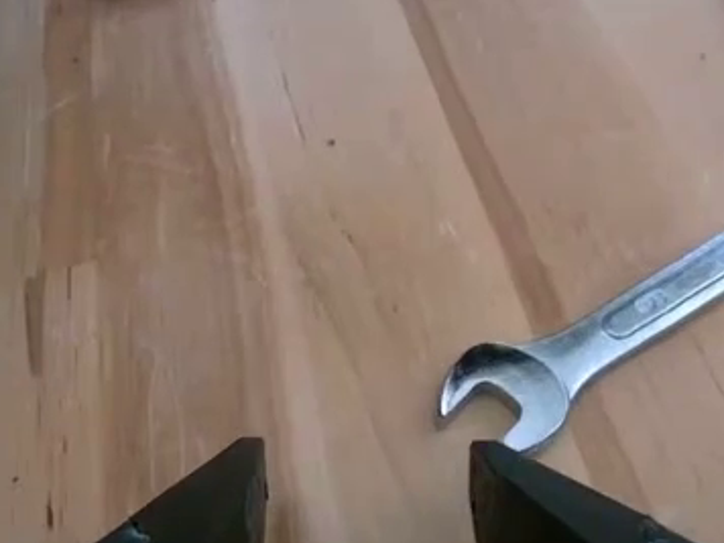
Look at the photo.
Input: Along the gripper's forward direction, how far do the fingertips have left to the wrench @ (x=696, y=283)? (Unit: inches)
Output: 0.9 in ahead.
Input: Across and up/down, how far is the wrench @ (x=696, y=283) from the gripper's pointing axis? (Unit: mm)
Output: The in-plane displacement from the gripper axis to the wrench @ (x=696, y=283) amounts to 61 mm to the right and 27 mm up.
